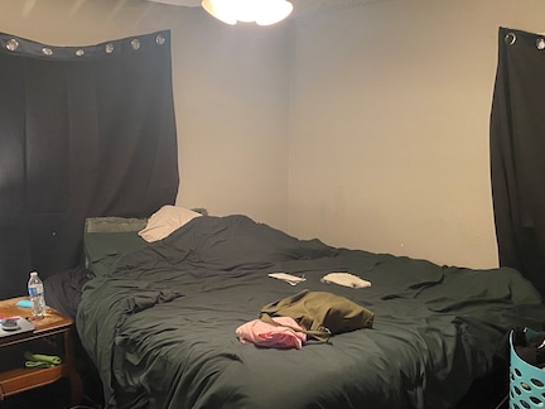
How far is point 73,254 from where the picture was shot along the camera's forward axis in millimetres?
3250

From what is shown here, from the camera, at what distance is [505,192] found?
3094 mm

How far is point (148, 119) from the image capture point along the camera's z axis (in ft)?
11.6

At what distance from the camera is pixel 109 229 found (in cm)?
330

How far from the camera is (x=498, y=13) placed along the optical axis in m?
3.16

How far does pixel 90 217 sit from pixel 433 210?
2.01 meters

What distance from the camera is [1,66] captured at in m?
2.96

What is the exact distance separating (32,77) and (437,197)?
2362 millimetres

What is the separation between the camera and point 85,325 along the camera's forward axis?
258 centimetres

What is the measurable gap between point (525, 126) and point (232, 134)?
184 centimetres

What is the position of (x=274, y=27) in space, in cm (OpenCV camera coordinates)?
(1, -124, 418)

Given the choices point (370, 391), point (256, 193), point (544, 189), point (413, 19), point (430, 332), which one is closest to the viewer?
point (370, 391)

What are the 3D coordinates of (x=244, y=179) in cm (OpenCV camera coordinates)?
(-20, -17, 410)

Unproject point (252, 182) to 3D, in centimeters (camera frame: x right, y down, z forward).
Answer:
(-14, -15, 416)

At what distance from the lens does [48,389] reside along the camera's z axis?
114 inches

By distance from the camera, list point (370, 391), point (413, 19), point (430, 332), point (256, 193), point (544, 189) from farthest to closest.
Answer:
point (256, 193), point (413, 19), point (544, 189), point (430, 332), point (370, 391)

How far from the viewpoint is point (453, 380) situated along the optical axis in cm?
216

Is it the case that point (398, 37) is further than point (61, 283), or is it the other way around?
point (398, 37)

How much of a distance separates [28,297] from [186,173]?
127cm

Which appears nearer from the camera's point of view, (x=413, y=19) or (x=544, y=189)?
(x=544, y=189)

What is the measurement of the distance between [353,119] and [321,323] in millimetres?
2036

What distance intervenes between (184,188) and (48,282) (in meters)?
1.10

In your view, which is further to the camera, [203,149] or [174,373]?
[203,149]
